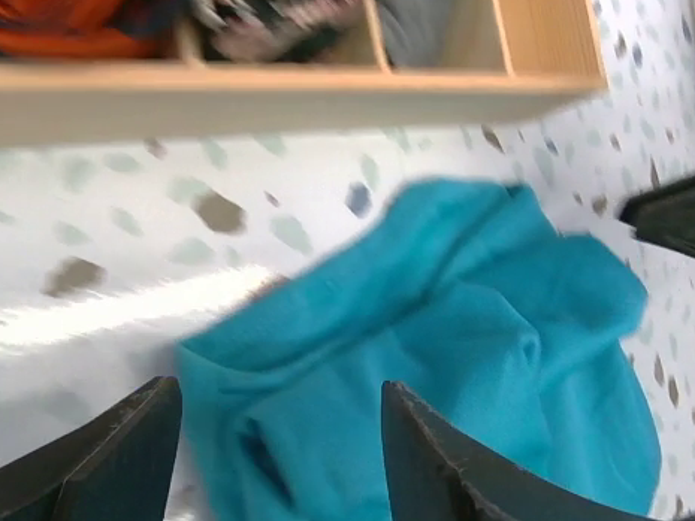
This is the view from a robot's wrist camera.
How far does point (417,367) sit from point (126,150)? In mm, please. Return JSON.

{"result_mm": 138}

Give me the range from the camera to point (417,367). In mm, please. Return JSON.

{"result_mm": 227}

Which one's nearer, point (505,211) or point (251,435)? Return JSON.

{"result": "point (251,435)"}

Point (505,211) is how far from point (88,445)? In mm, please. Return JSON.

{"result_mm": 256}

